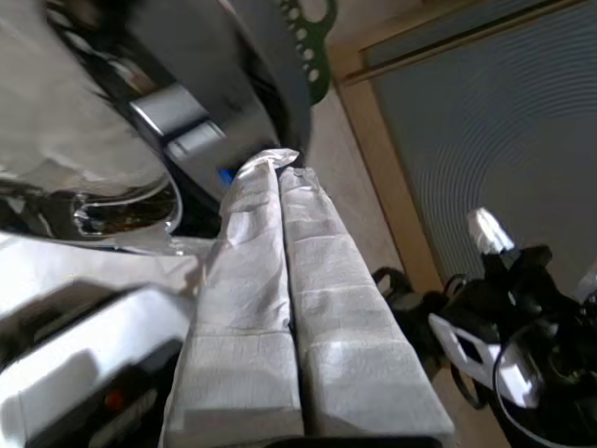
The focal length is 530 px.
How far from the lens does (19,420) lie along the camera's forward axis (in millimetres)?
641

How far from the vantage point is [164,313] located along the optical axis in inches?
30.25

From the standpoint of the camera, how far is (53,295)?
3.013 ft

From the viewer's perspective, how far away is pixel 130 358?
28.70 inches
